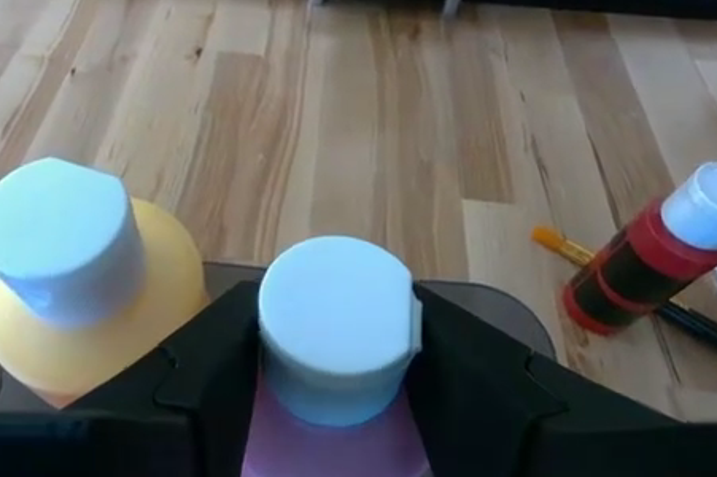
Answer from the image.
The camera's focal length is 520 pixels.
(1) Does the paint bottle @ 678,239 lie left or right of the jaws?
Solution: right
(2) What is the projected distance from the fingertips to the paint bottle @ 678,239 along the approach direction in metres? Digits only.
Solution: 0.089
